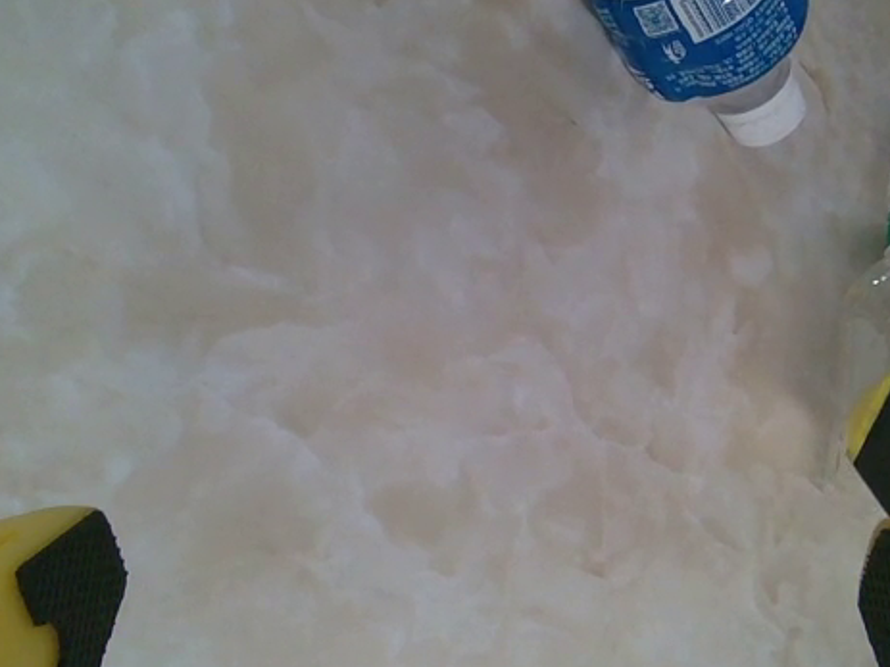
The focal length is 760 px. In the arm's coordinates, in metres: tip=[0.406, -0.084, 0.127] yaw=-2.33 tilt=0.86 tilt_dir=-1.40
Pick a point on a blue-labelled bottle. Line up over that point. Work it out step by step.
Blue-labelled bottle: pixel (698, 0)
Spot straight below the gripper: (229, 489)
Gap right in the picture: about 0.115 m
Gap up in the picture: about 0.143 m
Picture right, in the arm's axes = (cos(yaw), sin(yaw)) = (cos(-2.33), sin(-2.33)) = (-0.688, -0.725)
Picture up, in the arm's axes = (-sin(yaw), cos(yaw)) = (0.725, -0.688)
Move = gap right * picture right + gap up * picture up = 0.115 * (-0.688, -0.725) + 0.143 * (0.725, -0.688) = (0.025, -0.182) m
New position = tip + move = (0.406, -0.084) + (0.025, -0.182) = (0.431, -0.266) m
Distance to move = sqrt(0.025^2 + (-0.182)^2) = 0.184 m
Lined up before the move (within 0.02 m)? 0.184 >= 0.02, so no
